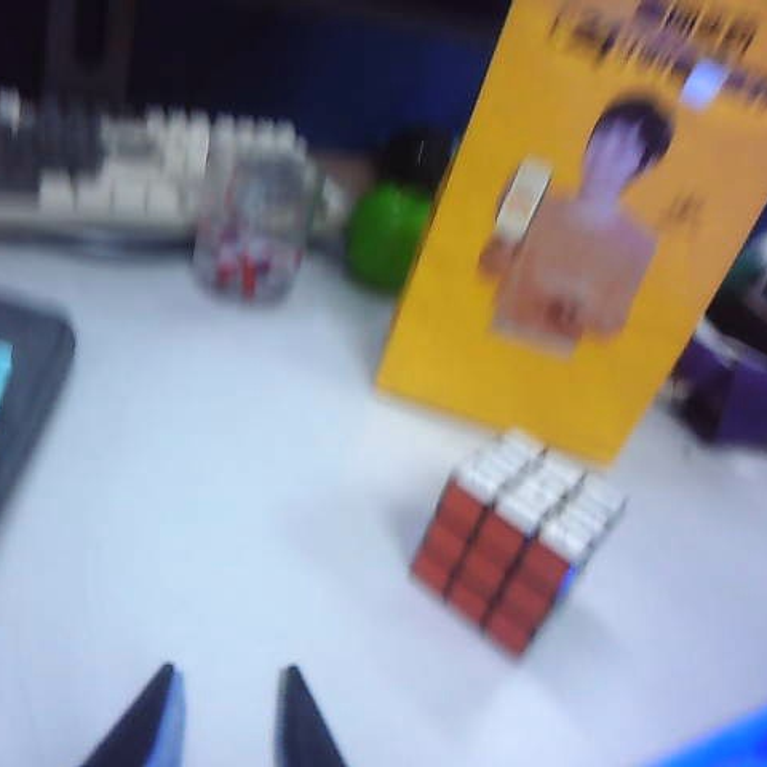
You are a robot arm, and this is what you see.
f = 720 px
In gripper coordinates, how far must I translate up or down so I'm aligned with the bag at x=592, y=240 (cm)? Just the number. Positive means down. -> +3.7
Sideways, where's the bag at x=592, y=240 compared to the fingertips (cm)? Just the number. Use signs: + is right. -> +15.6
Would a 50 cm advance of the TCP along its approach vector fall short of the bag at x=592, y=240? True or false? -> false
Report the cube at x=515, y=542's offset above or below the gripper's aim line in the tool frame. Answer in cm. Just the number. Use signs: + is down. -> +11.2
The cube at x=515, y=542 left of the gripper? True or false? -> false
